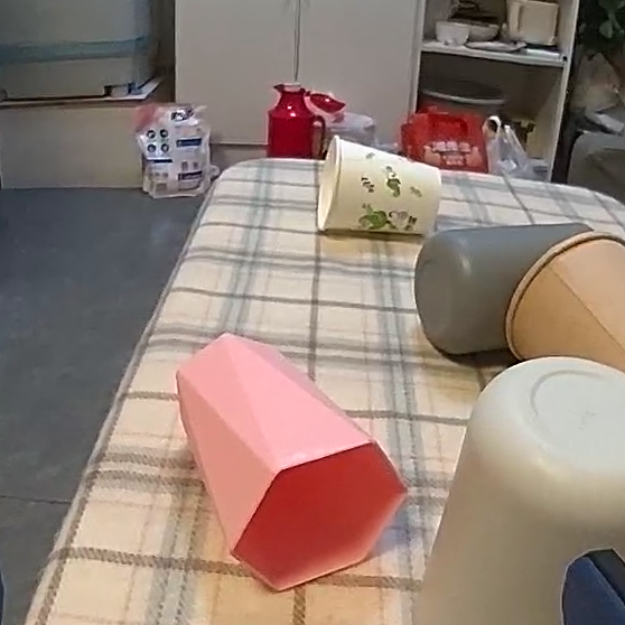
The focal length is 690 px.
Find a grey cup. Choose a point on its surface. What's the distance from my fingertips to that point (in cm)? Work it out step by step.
Where the fingertips would meet: at (279, 536), depth ≈ 13.1 cm
Grey cup: at (470, 271), depth ≈ 34.7 cm
Forward = object depth − fingertip depth = 34.7 − 13.1 = 21.6 cm
Right of the fingertips ≈ 9.9 cm
Down from the fingertips ≈ -7.9 cm
Straight-line distance = √(forward² + right² + down²) = √(21.6² + 9.9² + (-7.9)²) = 25.0 cm
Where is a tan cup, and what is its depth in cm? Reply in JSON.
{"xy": [588, 301], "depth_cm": 30.1}
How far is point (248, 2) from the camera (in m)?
1.756
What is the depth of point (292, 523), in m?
0.231
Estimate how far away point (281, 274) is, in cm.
45.1
